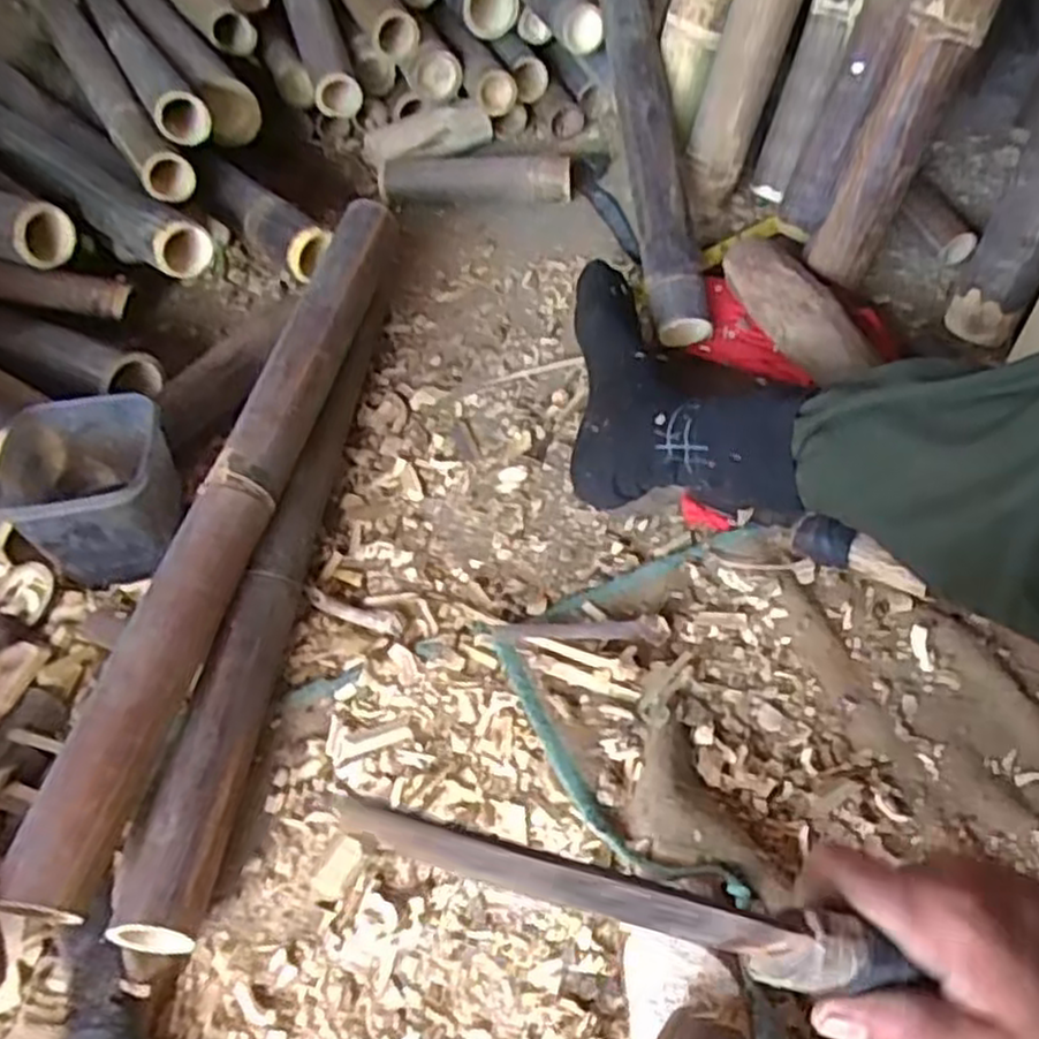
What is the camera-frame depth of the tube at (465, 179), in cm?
106.3
